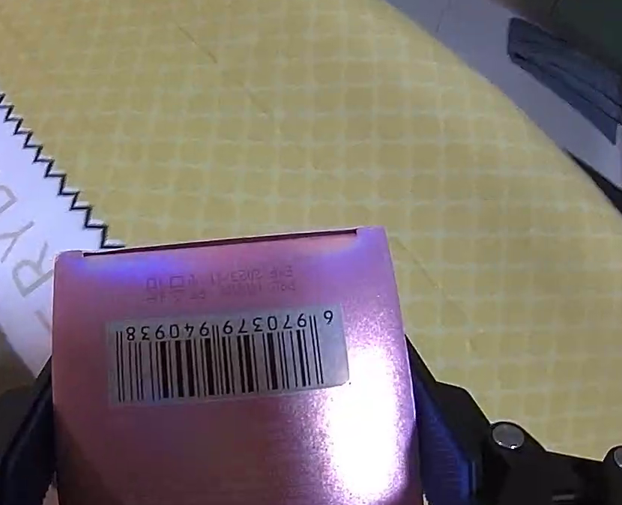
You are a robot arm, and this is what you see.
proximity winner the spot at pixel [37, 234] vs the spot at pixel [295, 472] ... spot at pixel [295, 472]
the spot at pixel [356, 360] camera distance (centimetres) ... 9.0
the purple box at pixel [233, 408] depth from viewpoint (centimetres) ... 8.2
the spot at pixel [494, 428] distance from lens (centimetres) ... 7.9
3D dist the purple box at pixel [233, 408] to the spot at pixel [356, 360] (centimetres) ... 2.6
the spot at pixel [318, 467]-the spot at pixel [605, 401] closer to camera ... spot at pixel [318, 467]
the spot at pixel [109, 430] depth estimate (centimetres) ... 7.6
